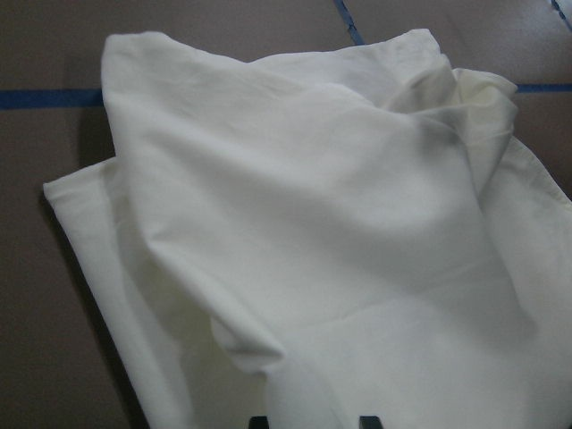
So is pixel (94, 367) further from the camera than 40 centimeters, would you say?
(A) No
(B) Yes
A
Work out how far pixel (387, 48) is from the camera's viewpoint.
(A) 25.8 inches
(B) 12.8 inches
B
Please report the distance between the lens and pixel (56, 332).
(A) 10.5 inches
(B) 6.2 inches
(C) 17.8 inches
B
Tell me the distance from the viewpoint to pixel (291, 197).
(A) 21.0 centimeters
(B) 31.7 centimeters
A
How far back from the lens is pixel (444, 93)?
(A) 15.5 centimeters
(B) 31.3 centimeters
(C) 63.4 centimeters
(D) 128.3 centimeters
B
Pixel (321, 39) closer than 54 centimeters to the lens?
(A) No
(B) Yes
B
